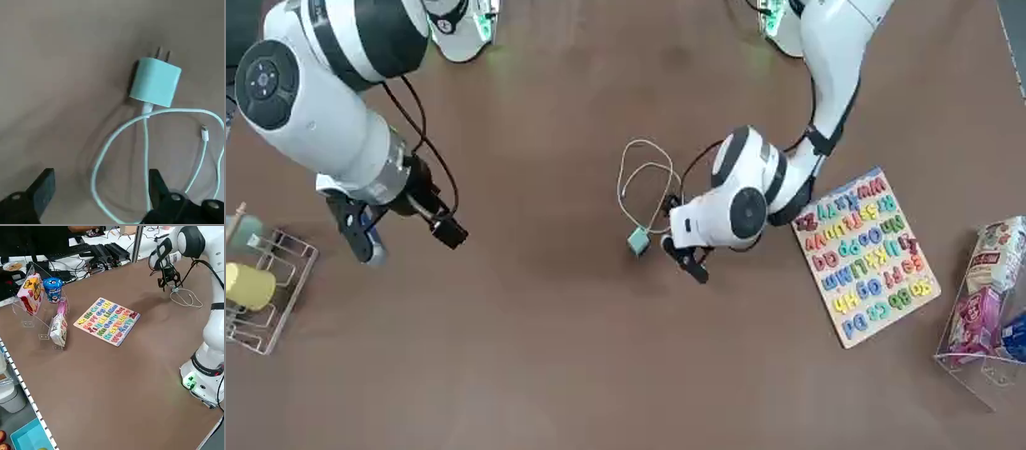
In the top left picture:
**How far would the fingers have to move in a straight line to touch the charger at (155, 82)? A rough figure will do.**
98 millimeters

